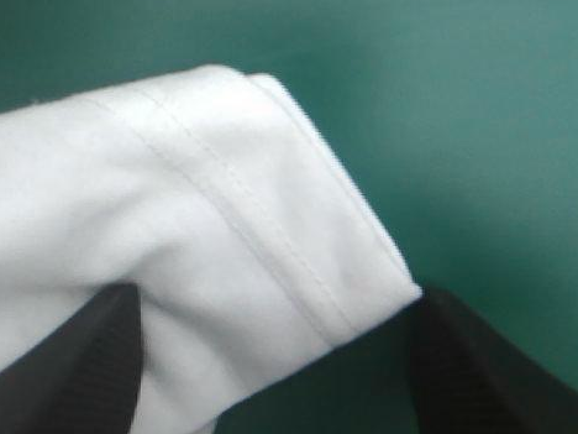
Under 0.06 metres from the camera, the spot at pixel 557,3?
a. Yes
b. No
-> b. No
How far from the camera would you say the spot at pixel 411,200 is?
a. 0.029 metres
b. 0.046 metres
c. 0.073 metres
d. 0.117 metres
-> d. 0.117 metres
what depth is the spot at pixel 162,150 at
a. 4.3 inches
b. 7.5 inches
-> a. 4.3 inches
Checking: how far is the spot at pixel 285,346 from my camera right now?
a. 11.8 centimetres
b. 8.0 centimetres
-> a. 11.8 centimetres
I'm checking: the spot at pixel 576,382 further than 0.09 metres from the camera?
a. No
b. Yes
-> b. Yes
